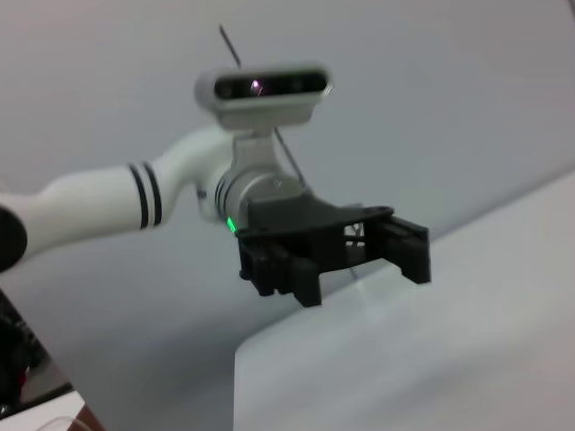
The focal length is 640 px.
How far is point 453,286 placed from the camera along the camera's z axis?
2.338 feet

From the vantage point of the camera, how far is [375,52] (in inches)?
29.76

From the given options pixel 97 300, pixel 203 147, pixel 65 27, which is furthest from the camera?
pixel 97 300

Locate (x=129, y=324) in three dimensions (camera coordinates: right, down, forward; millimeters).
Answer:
(-199, 138, 821)

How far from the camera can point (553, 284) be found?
62.6 centimetres

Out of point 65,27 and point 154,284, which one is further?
point 154,284

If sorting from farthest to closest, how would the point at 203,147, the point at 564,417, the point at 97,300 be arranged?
the point at 97,300 > the point at 203,147 > the point at 564,417

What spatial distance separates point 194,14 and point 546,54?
43.1 cm

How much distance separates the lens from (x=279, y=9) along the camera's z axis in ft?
2.37

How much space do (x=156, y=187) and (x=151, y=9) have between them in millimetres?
265

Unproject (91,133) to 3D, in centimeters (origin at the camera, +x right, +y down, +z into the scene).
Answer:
(-22.5, -9.4, 74.7)

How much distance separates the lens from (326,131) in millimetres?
780

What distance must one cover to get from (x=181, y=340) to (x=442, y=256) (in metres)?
0.35

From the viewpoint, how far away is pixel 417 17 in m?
0.75

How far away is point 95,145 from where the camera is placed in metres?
0.76

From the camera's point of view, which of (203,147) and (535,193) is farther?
(535,193)

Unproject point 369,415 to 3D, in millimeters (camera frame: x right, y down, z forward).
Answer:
(73, 180, 579)

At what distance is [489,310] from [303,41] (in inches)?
14.29

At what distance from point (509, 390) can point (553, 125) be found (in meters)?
0.42

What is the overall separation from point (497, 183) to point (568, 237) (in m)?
0.16

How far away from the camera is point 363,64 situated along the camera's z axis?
0.76 meters

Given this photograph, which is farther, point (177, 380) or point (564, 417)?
point (177, 380)

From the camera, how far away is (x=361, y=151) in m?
0.79
